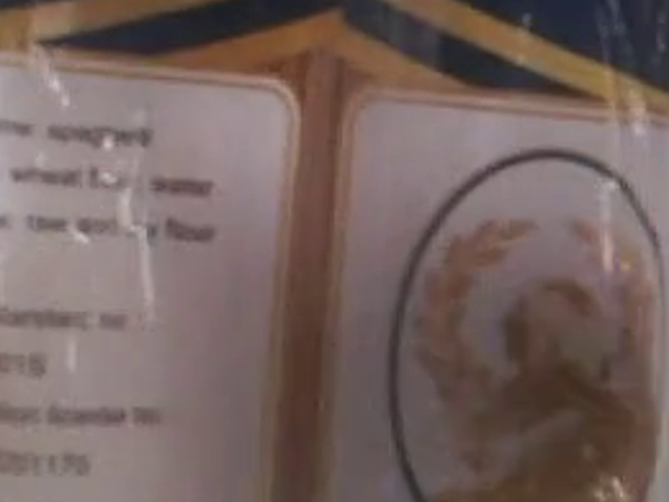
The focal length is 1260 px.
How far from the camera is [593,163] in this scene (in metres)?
0.13

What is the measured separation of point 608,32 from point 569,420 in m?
0.04

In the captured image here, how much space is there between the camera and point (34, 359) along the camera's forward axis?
12.4 cm

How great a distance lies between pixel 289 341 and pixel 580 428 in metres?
0.03

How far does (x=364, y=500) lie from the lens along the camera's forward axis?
13.0 cm

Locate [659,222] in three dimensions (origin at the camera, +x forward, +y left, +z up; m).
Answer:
(0.136, -0.033, 0.003)

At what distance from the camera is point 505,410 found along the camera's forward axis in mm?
132

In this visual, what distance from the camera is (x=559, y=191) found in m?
0.13

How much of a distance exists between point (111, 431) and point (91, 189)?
0.02 m

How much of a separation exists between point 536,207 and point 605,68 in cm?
1.6

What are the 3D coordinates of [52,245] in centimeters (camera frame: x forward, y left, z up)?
(12.3, 2.8, 0.0)

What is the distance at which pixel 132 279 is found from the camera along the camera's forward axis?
124 mm

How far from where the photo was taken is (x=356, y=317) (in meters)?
0.13

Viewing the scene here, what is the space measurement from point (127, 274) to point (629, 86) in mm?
54

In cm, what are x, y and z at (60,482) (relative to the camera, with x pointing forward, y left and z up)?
(12.6, 2.7, -2.2)

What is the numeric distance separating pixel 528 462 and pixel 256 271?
0.109ft

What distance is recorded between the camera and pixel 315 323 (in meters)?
0.13

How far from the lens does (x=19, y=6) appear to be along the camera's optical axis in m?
0.12
